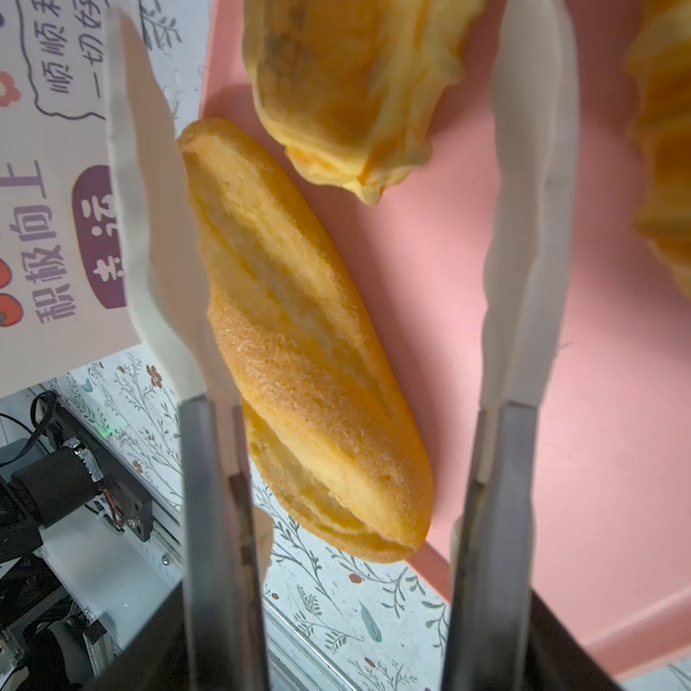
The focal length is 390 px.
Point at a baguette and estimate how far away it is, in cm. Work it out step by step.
Location: (337, 452)
Endpoints: (194, 124), (386, 562)
Size in pixels = √((386 − 194)² + (562 − 124)²) = 478 px
True size ≈ 18.8 cm
Depth = focal length × true size / size in pixels = 390 × 18.8 / 478 = 15.3 cm
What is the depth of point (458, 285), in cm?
14.8
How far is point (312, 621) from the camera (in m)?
0.29
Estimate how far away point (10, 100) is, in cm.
16.5
